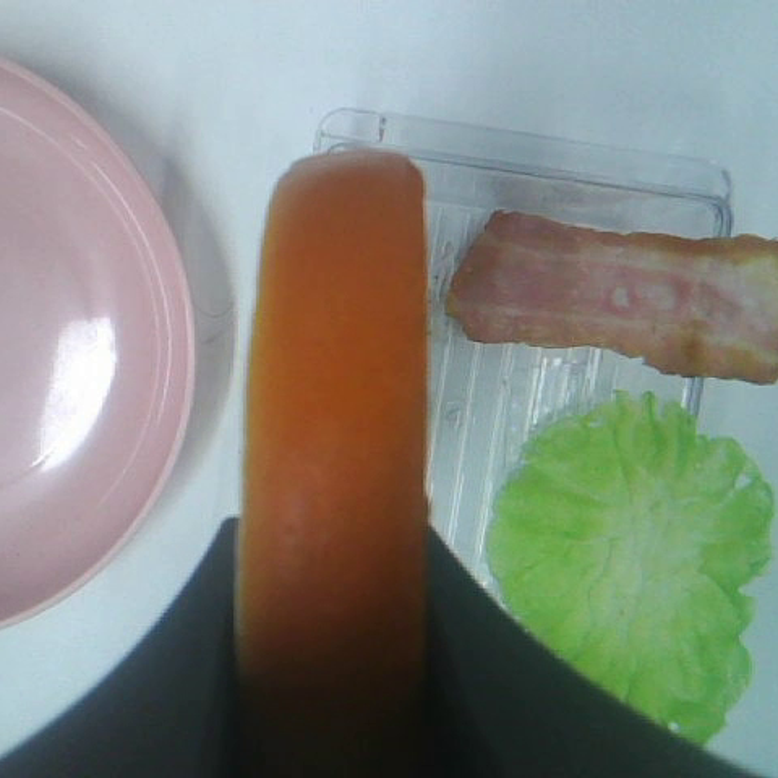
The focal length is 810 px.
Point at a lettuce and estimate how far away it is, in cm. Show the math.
Pixel: (631, 527)
Opposite edges: (520, 468), (750, 616)
Apparent size = sqrt((750 - 520)^2 + (616 - 468)^2) = 274 px
Actual size ≈ 9.4 cm
Depth = focal length * actual size / apparent size = 810 * 9.4 / 274 = 27.8 cm
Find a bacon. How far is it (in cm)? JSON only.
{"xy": [705, 307], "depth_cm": 25.4}
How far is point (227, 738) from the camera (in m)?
0.075
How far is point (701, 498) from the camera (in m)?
0.247
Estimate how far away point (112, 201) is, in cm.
29.2
